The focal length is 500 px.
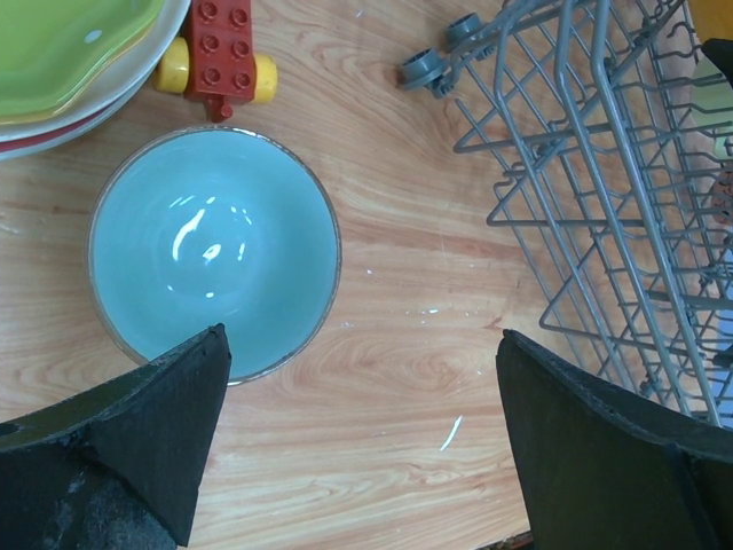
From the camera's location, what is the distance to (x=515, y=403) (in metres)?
0.129

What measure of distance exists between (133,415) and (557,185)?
0.458 m

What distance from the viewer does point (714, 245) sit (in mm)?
593

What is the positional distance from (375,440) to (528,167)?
0.712 ft

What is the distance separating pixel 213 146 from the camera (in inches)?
8.90

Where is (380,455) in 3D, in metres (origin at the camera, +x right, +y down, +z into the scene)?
(0.011, 0.134, 0.366)

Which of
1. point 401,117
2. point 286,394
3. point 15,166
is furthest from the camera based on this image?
point 401,117

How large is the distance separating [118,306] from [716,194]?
63.0cm

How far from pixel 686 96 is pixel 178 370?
23.79 inches

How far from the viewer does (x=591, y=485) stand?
0.287 ft

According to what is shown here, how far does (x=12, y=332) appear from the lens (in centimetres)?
23.2

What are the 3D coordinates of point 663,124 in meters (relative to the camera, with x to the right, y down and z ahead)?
(0.326, -0.165, 0.538)

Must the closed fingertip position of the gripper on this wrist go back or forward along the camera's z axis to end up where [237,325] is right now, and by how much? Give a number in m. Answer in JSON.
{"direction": "forward", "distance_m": 0.106}

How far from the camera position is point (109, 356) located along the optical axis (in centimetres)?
25.7

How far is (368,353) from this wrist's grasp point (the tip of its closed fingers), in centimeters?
20.8

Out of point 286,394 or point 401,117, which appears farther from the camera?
point 401,117

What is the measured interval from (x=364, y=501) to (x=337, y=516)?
2.4cm

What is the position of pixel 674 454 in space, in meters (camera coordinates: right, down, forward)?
(0.041, 0.024, 0.065)

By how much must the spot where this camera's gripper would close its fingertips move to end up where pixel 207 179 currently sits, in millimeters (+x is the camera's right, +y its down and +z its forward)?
(-76, -65, 90)

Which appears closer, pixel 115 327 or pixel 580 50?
pixel 115 327

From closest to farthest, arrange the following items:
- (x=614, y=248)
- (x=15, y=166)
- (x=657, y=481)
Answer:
(x=657, y=481) < (x=15, y=166) < (x=614, y=248)

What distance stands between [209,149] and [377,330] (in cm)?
18.2

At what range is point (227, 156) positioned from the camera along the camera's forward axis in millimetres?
233

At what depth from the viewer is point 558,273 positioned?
479 millimetres

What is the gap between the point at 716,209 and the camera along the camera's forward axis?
1.853 ft

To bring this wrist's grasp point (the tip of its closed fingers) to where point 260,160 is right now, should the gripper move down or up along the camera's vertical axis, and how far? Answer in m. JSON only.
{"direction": "up", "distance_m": 0.074}
